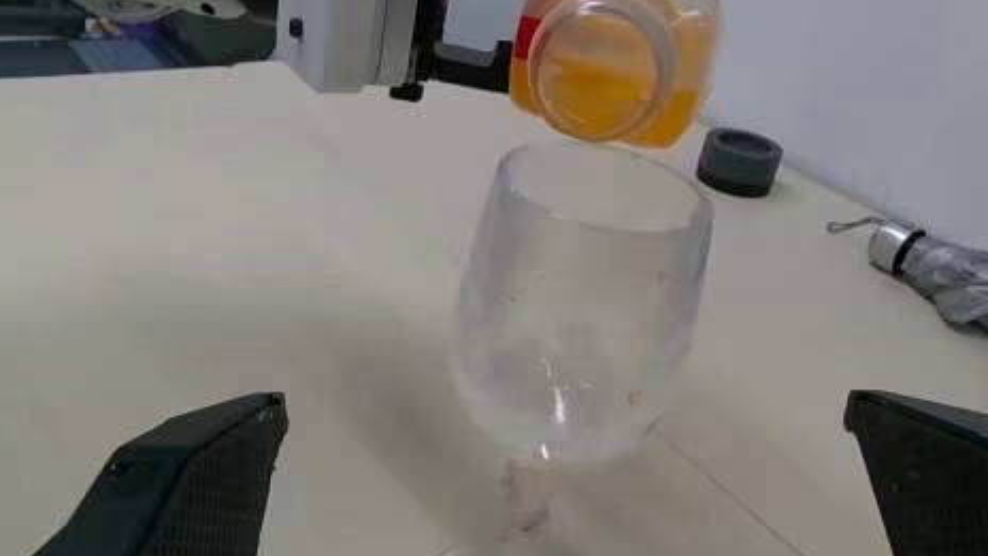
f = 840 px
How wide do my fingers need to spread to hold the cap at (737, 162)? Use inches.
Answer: Approximately 2.4 in.
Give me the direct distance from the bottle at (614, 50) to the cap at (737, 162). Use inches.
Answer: Approximately 18.2 in.
